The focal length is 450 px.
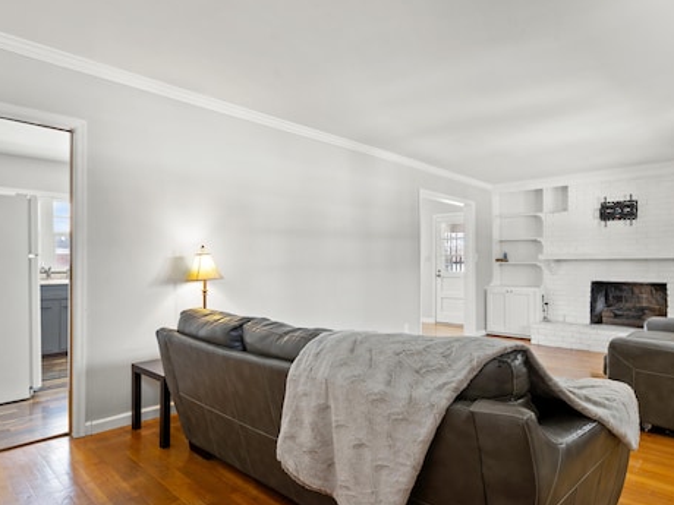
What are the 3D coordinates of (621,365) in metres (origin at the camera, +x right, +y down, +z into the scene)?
(1.99, 0.79, 2.99)

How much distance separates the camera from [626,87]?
3319mm

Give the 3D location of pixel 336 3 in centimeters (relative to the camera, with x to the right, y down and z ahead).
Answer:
(0, -129, 240)

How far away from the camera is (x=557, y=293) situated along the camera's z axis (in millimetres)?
6629

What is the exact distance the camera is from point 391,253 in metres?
5.48

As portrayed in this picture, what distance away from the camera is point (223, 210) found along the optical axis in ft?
12.7

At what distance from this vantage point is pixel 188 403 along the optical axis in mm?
2595

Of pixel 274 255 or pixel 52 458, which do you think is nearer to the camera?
pixel 52 458

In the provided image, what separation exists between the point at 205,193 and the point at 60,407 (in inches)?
80.3

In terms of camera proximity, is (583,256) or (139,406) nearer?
(139,406)

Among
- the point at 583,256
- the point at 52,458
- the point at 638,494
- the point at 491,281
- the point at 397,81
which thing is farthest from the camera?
the point at 491,281

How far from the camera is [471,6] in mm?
2378

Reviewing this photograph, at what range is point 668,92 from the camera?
340 cm

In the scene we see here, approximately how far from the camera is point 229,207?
12.8 feet

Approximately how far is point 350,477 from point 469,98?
10.4ft

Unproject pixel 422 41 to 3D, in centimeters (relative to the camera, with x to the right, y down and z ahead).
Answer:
(53, -128, 276)

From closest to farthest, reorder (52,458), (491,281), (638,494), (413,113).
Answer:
(638,494) → (52,458) → (413,113) → (491,281)

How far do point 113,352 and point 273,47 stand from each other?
7.60ft

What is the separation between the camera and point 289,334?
1962 millimetres

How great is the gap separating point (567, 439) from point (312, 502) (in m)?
1.12

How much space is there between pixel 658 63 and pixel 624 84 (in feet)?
1.16

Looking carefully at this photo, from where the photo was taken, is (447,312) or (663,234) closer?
(663,234)

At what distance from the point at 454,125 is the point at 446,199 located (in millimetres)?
2203
